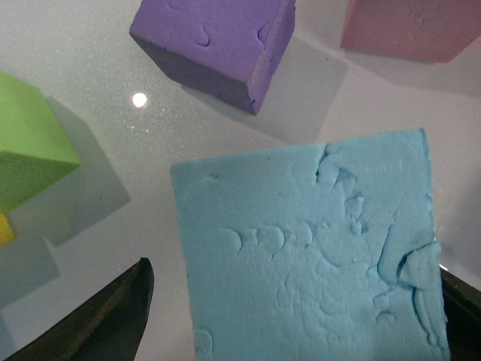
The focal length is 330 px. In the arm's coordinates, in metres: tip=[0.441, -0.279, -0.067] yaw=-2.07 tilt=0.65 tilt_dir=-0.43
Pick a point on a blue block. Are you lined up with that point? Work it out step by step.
Blue block: at (318, 272)
Spot straight below the gripper: (280, 272)
Gap right in the picture ~ 0.008 m
Gap up in the picture ~ 0.002 m
Picture right, in the arm's axes = (cos(yaw), sin(yaw)) = (cos(-2.07), sin(-2.07)) = (-0.479, -0.878)
Picture up, in the arm's axes = (-sin(yaw), cos(yaw)) = (0.878, -0.479)
Move = gap right * picture right + gap up * picture up = 0.008 * (-0.479, -0.878) + 0.002 * (0.878, -0.479) = (-0.002, -0.008) m
New position = tip + move = (0.441, -0.279) + (-0.002, -0.008) = (0.439, -0.287) m
Distance to move = sqrt((-0.002)**2 + (-0.008)**2) = 0.008 m
Lined up (within 0.02 m)? 0.008 < 0.02, so yes
